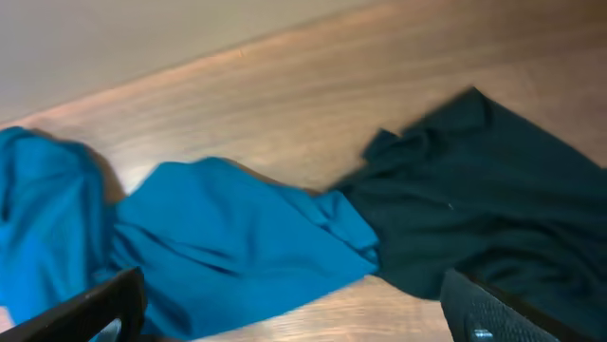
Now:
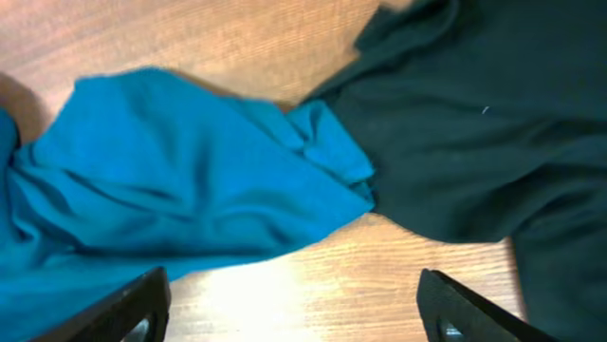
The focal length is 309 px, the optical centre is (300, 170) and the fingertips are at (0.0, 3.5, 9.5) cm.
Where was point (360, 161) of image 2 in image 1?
[369, 235]
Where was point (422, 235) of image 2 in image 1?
[409, 293]
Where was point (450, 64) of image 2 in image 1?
[426, 175]
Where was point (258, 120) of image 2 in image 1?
[294, 202]
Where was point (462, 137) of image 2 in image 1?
[436, 223]
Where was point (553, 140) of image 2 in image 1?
[493, 230]
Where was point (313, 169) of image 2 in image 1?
[333, 239]
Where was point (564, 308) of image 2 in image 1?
out of view
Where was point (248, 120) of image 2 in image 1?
[287, 202]
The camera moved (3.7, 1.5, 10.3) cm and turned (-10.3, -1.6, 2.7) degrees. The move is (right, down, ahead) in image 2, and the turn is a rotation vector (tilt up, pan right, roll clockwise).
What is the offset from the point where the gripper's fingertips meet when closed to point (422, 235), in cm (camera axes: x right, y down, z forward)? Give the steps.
Match in image 1: (409, 293)
Lens distortion: small
Corrected for the turn = (409, 293) rotated by (10.3, 1.6, -2.7) degrees = (417, 228)
Disparity in y = 228 - 235 = -7 px, too small to triangulate
Depth by eye: about 22.6 cm
Right of the camera = (x - centre x) * depth / focal length = (422 - 300) * 22.6 / 309 = 8.9 cm
Down from the camera = (y - centre y) * depth / focal length = (235 - 170) * 22.6 / 309 = 4.8 cm
From the fingertips = (right, down, depth) - fingertips = (8.9, 4.8, 22.6) - (0.0, 3.5, 9.5) = (8.9, 1.3, 13.1) cm
Would the fingertips close on that exact spot? no
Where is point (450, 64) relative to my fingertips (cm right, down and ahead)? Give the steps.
Match in image 1: (426, 175)
Lens distortion: small
Corrected for the turn = (426, 175) rotated by (10.3, 1.6, -2.7) degrees = (437, 112)
Disparity in y = 112 - 64 = 48 px
Pixels from centre = 112 - 170 = -58 px
Depth = (focal length * move down - pixels from centre * move ahead) / disparity = (309 * 1.5 - (-58) * 10.3) / 48 = (463.5 - (-597.4)) / 48 = 1060.9 / 48 = 22.1 cm
Right of the camera: about 10.9 cm
Down from the camera: about -7.6 cm
From the fingertips = (right, down, depth) - fingertips = (10.9, -7.6, 22.1) - (0.0, 3.5, 9.5) = (10.9, -11.1, 12.6) cm
Would the fingertips close on that exact spot? no
